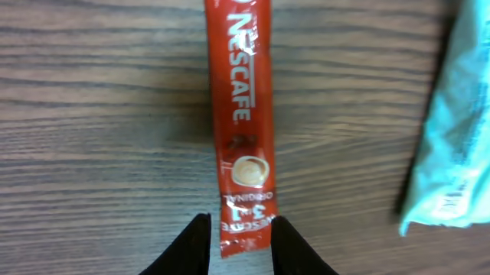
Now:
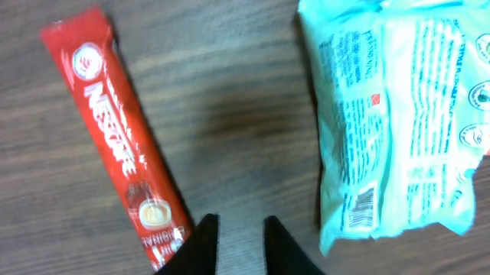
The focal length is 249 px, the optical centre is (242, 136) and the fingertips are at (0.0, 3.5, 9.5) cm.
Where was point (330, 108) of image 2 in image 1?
[467, 89]
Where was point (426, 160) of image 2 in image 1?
out of view
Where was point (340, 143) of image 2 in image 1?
[464, 126]
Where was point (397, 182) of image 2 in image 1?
out of view
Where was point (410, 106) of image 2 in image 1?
out of view
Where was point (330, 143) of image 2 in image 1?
[445, 125]
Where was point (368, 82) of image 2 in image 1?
out of view
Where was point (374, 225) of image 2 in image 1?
[459, 213]
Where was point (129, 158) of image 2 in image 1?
[246, 106]
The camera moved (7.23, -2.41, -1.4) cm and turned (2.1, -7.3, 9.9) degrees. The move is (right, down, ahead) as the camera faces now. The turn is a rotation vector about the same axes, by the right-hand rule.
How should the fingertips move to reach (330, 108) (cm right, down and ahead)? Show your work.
In image 1: (467, 89)
Lens distortion: small
With the camera's turn undone = (467, 89) rotated by (-2.1, 7.3, -9.9) degrees = (517, 47)
Disparity in x = 517 - 330 = 187 px
Pixels from centre = 517 - 242 = 275 px
Depth = (focal length * move right - pixels from centre * move ahead) / disparity = (249 * 7.23 - 275 * (-1.4)) / 187 = (1800.27 - (-385)) / 187 = 2185.27 / 187 = 11.7 cm
Right of the camera = (x - centre x) * depth / focal length = (330 - 242) * 11.7 / 249 = 4.1 cm
Down from the camera = (y - centre y) * depth / focal length = (108 - 136) * 11.7 / 249 = -1.3 cm
Offset = (right, down, depth) - fingertips = (4.1, -1.3, 11.7) - (0.0, 3.5, 9.5) = (4.1, -4.8, 2.2) cm
Would the fingertips close on that exact spot? no
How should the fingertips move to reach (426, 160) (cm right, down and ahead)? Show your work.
In image 1: out of view, so can't triangulate
Depth: about 11.5 cm
Right of the camera = (x - centre x) * depth / focal length = (426 - 242) * 11.5 / 249 = 8.5 cm
Down from the camera = (y - centre y) * depth / focal length = (160 - 136) * 11.5 / 249 = 1.1 cm
Offset = (right, down, depth) - fingertips = (8.5, 1.1, 11.5) - (0.0, 3.5, 9.5) = (8.5, -2.4, 2.0) cm
Would the fingertips close on that exact spot? no
